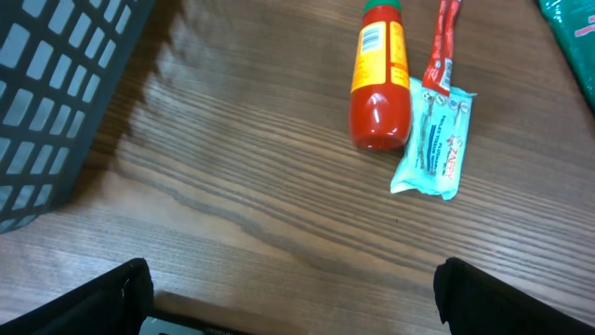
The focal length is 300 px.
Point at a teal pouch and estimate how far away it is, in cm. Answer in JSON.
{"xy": [429, 170], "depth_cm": 30.8}
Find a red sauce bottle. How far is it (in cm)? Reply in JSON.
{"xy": [381, 98], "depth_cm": 28.2}
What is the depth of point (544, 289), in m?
0.330
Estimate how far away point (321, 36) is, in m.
0.345
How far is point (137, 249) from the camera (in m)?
0.323
